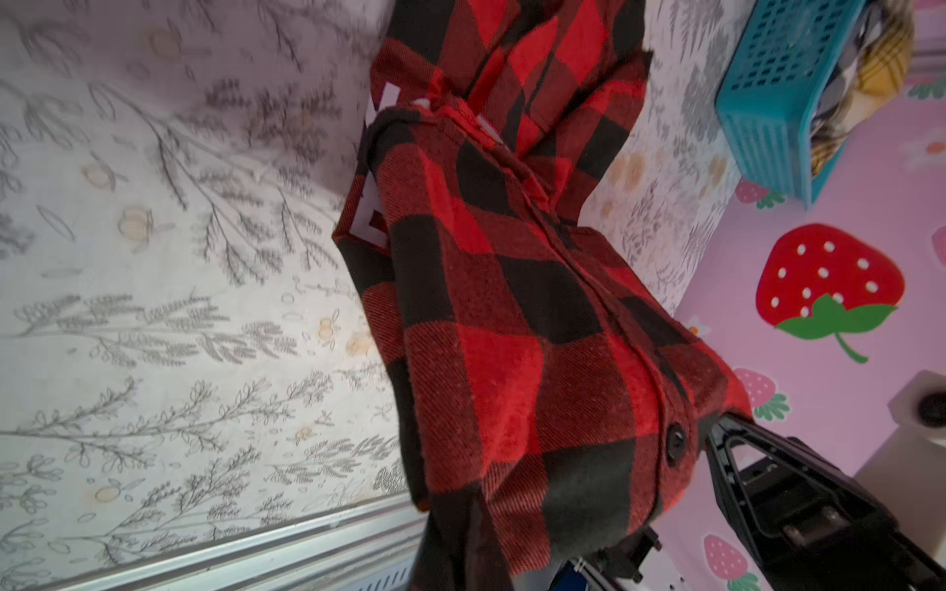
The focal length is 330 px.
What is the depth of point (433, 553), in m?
0.067
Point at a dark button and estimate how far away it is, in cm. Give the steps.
Location: (675, 434)
Edges: (676, 423), (676, 465)
Size in pixels = 465 - 423 = 42 px
Physical size: about 1.7 cm
Depth = focal length * physical size / size in pixels = 330 * 1.7 / 42 = 13.4 cm
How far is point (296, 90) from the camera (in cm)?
15.8
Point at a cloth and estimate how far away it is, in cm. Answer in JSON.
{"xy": [563, 397], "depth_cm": 12.2}
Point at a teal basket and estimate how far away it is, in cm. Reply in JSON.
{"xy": [796, 33], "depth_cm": 35.9}
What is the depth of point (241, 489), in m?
0.213
